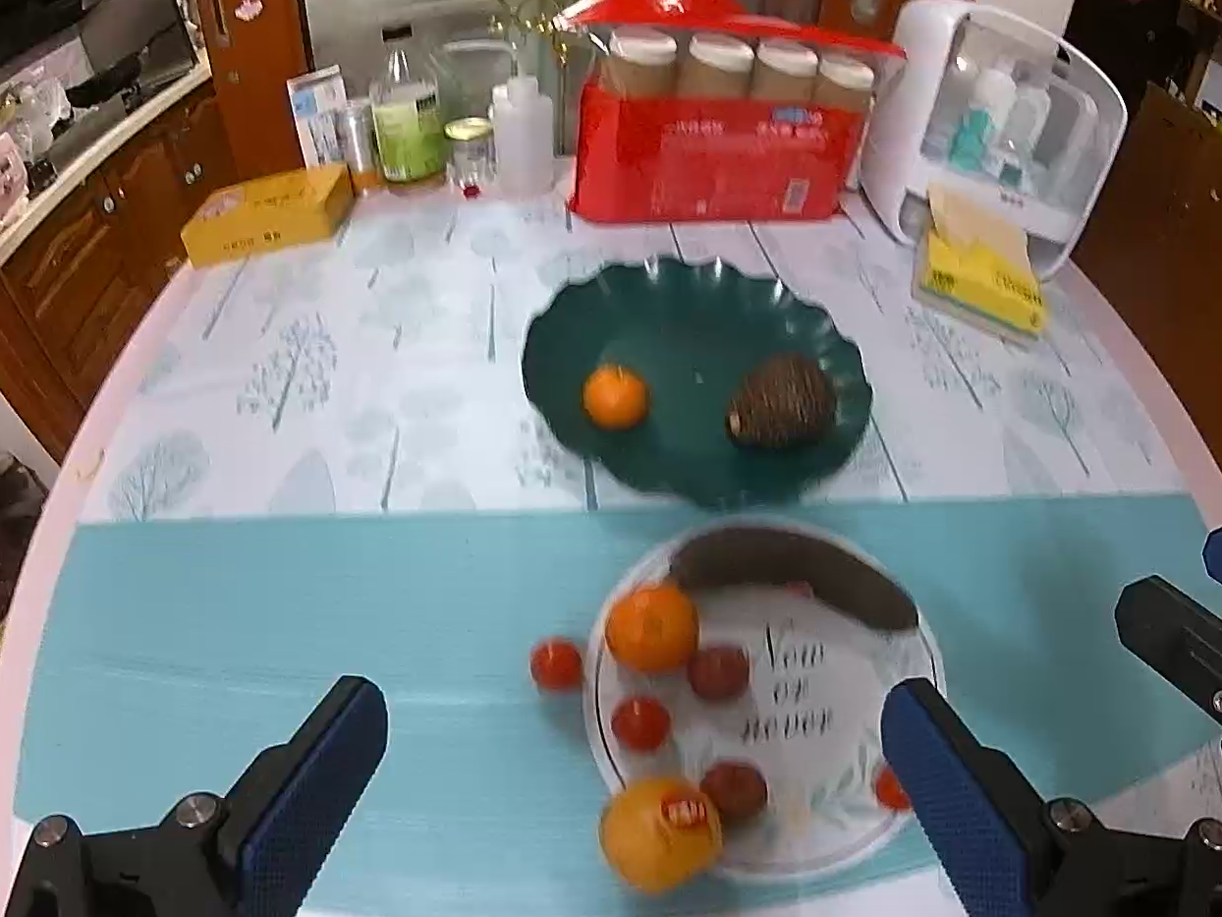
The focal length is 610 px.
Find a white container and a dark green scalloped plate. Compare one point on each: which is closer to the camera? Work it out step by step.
White container: at (524, 116), depth ≈ 49.9 cm
Dark green scalloped plate: at (693, 328), depth ≈ 44.5 cm
Comparison: 44.5 < 49.9
Closer: dark green scalloped plate
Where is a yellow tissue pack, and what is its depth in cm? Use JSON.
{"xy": [972, 266], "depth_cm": 46.4}
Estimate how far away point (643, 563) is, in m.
0.340
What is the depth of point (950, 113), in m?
0.508
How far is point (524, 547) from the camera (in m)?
0.340
